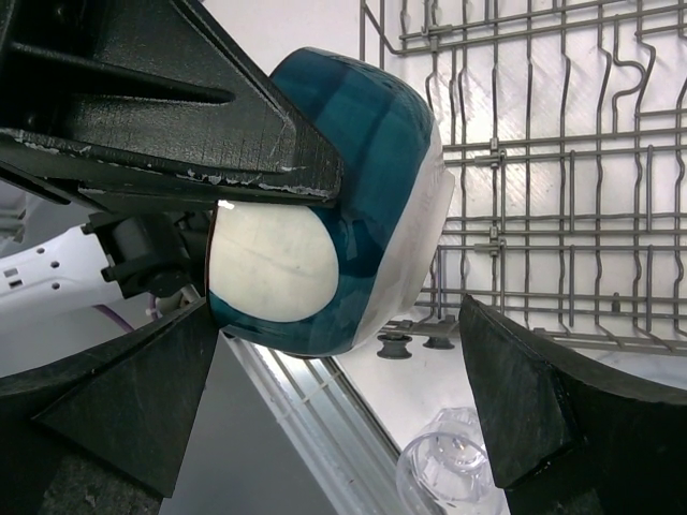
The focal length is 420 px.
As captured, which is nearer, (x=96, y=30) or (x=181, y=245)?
(x=96, y=30)

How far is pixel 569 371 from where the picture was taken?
3.25 inches

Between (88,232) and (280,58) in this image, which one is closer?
(88,232)

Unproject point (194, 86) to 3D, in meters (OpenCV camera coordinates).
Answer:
(-0.040, -0.043, 0.107)

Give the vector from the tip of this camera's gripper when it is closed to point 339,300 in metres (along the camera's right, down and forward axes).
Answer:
(0.002, -0.005, -0.028)

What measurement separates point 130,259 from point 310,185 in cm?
32.5

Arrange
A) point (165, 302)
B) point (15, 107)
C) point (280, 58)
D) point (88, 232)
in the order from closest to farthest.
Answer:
point (15, 107) < point (88, 232) < point (280, 58) < point (165, 302)

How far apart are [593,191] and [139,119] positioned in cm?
37.6

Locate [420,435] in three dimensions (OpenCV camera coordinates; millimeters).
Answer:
(68, 180, 420)

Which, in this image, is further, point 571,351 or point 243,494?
point 243,494

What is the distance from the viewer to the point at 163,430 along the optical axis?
4.24 inches

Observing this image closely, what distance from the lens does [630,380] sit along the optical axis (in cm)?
7.9

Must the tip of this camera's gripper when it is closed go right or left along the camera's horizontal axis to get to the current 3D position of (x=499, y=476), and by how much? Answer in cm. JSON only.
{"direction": "right", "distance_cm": 4.4}

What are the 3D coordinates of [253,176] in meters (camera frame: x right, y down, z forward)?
(-0.024, -0.019, 0.104)

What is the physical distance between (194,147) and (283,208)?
27mm

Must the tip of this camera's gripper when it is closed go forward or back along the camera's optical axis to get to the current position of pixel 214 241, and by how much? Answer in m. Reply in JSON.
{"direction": "back", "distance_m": 0.033}

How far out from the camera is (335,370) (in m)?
0.46

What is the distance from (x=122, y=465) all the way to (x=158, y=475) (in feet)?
0.06

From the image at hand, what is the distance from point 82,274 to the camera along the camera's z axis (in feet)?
1.17

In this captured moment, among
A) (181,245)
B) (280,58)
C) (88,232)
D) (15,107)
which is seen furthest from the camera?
(280,58)

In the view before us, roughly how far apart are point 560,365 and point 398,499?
1.369 feet

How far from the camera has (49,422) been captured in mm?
68

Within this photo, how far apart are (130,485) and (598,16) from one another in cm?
46.4

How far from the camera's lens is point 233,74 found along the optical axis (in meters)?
0.11

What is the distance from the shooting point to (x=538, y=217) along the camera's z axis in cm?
38.2

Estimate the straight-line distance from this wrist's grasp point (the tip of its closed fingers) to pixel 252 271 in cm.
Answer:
4.1

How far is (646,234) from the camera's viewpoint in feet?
1.16
